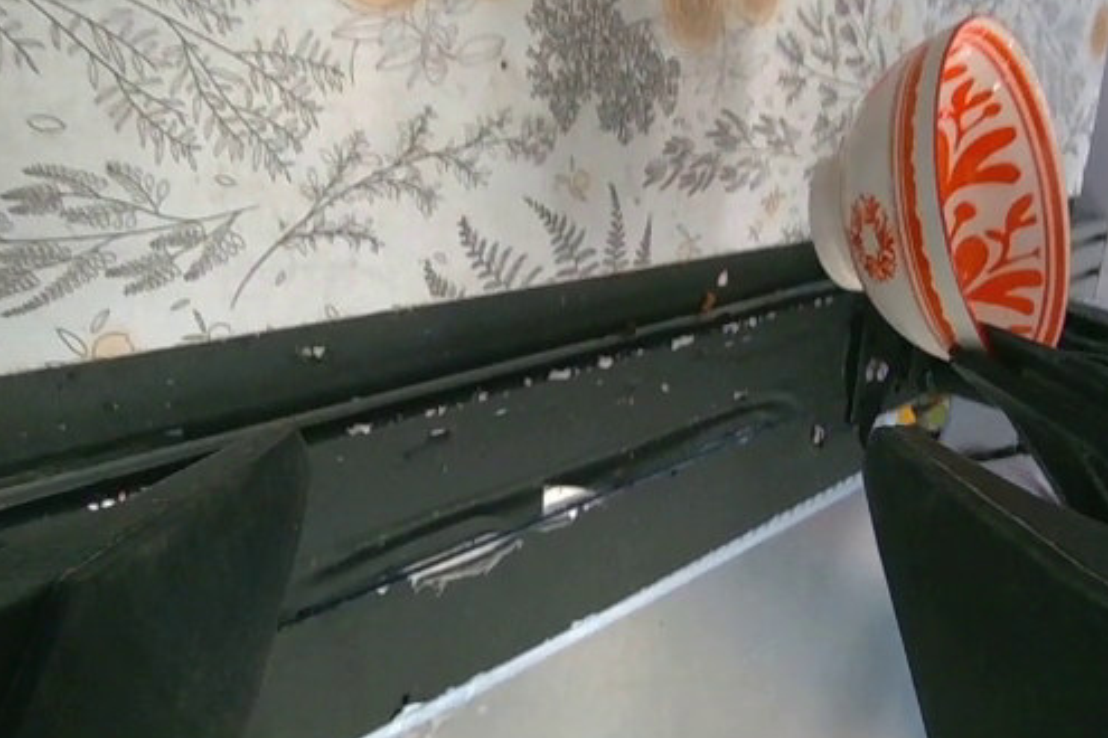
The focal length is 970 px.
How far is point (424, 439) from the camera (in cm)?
33.8
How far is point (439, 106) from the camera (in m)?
0.31
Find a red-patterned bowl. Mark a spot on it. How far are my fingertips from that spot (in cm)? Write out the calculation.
Where the fingertips would meet: at (590, 429), depth ≈ 14.9 cm
Red-patterned bowl: at (939, 202), depth ≈ 26.4 cm
Ahead = object depth - fingertip depth = 26.4 - 14.9 = 11.5 cm
Right of the fingertips ≈ 9.4 cm
Down from the fingertips ≈ -4.8 cm
Total distance = sqrt(ahead^2 + right^2 + down^2) = sqrt(11.5^2 + 9.4^2 + (-4.8)^2) = 15.6 cm
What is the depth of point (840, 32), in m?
0.46
